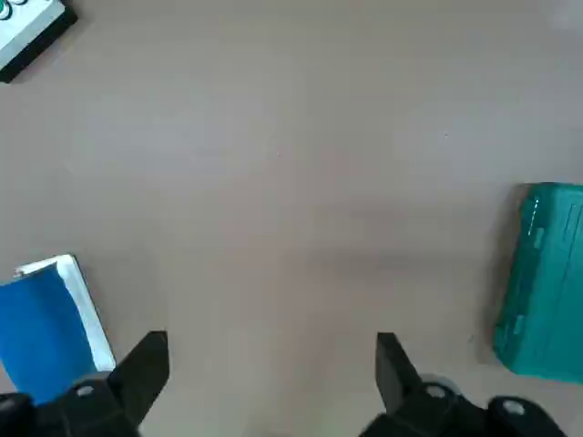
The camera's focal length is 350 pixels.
(1) how far is it the spot at pixel (190, 285) to the spot at pixel (97, 391)
Report lengths in centimetres. Tell me briefly.
Solution: Best guess: 58.7 cm.
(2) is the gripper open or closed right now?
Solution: it's open
(3) What is the Euclidean distance between the spot at pixel (22, 264) and the spot @ (546, 278), in centimetres? Tell me briefly.
Solution: Just about 93.9 cm.
(4) Camera distance of the spot at pixel (22, 264), in centimetres? Tell me briefly.
Solution: Around 65.4 cm.
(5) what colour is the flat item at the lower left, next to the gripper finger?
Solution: blue with a white edge
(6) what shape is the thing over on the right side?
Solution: a rounded rectangle
(7) Depth of the spot @ (546, 278) from the viewer, in centimetres? Answer in a sentence.
Solution: I'd estimate 59.8 cm.
